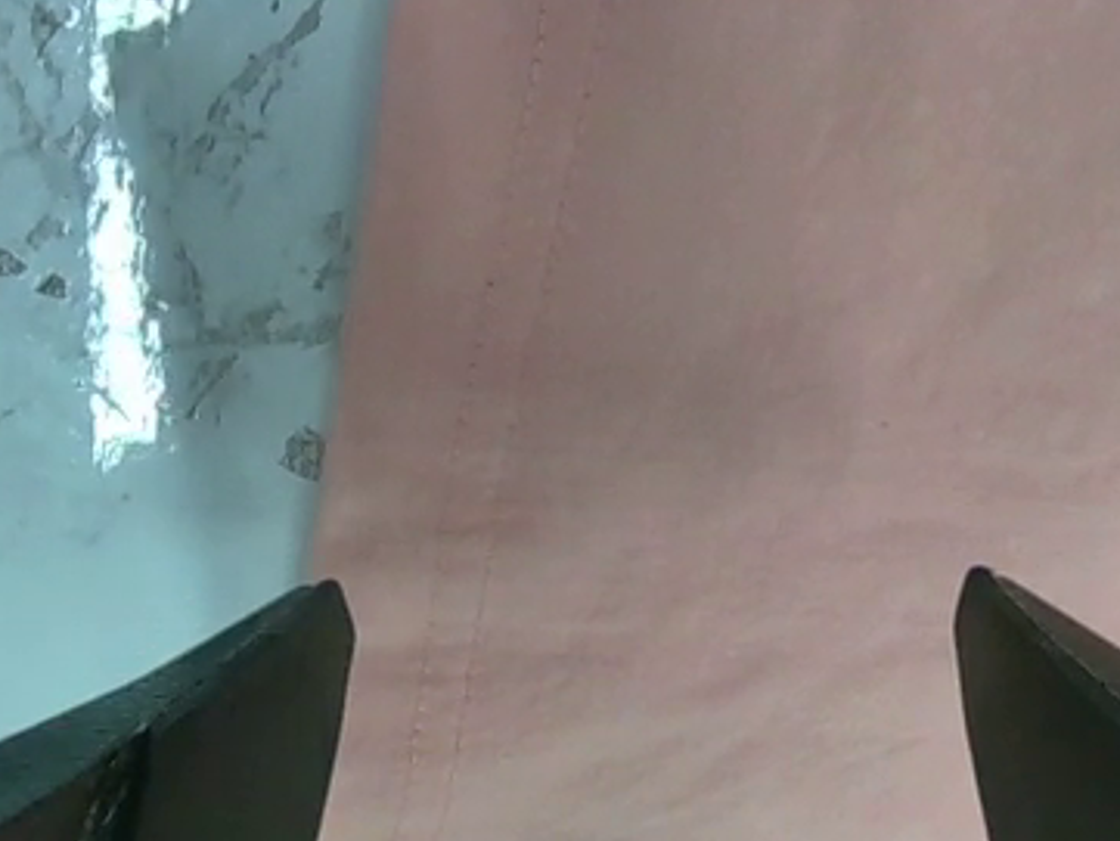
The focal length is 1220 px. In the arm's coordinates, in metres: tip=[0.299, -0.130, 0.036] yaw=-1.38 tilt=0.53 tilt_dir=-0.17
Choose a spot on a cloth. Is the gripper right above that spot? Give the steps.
Cloth: pixel (1037, 147)
Where the gripper would land: (609, 522)
Gap right in the picture ≈ 0.059 m
Gap up in the picture ≈ 0.051 m
Picture right, in the arm's axes = (cos(yaw), sin(yaw)) = (cos(-1.38), sin(-1.38)) = (0.190, -0.982)
Picture up, in the arm's axes = (-sin(yaw), cos(yaw)) = (0.982, 0.190)
Move = gap right × picture right + gap up × picture up = 0.059 × (0.190, -0.982) + 0.051 × (0.982, 0.190) = (0.061, -0.048) m
New position = tip + move = (0.299, -0.130) + (0.061, -0.048) = (0.360, -0.178) m
Length of the move = √(0.061² + (-0.048)²) = 0.078 m
Lined up (within 0.02 m)? 0.078 ≥ 0.02, so no
